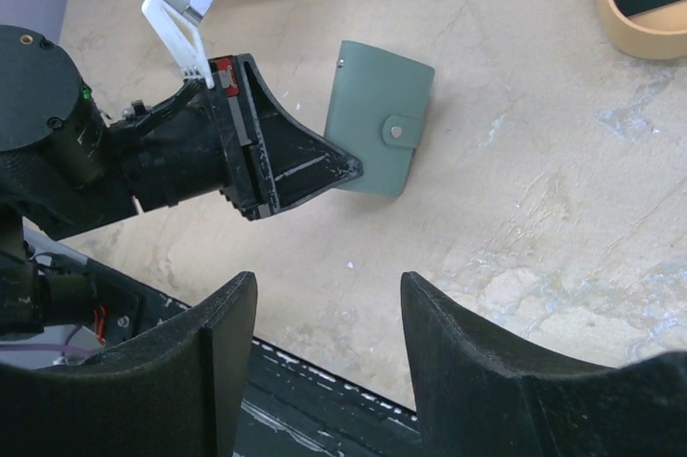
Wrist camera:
The distance from the fingertips to the tan tray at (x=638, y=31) is 0.245 m.
